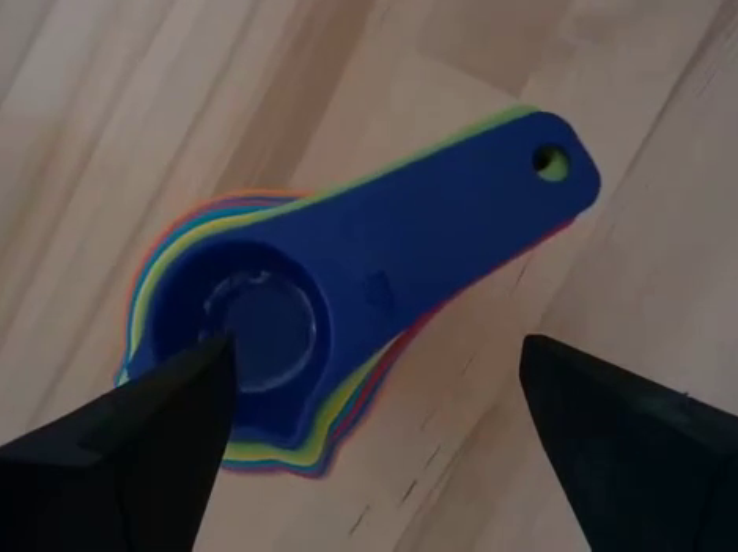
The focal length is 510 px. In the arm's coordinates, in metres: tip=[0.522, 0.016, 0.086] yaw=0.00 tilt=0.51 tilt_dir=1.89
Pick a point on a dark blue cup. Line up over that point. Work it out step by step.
Dark blue cup: pixel (380, 261)
Going straight down, the gripper lands at: (398, 359)
Error right in the image ≈ -0.003 m
Error up in the image ≈ 0.024 m
Image right, in the arm's axes = (cos(yaw), sin(yaw)) = (cos(0.00), sin(0.00)) = (1.000, 0.000)
Image up, in the arm's axes = (-sin(yaw), cos(yaw)) = (0.000, 1.000)
Move = error right × image right + error up × image up = -0.003 × (1.000, 0.000) + 0.024 × (0.000, 1.000) = (-0.003, 0.024) m
Goal = tip + move = (0.522, 0.016) + (-0.003, 0.024) = (0.519, 0.040) m
Length of the move = √((-0.003)² + 0.024²) = 0.024 m
Lined up already (within 0.02 m)? 0.024 ≥ 0.02, so no
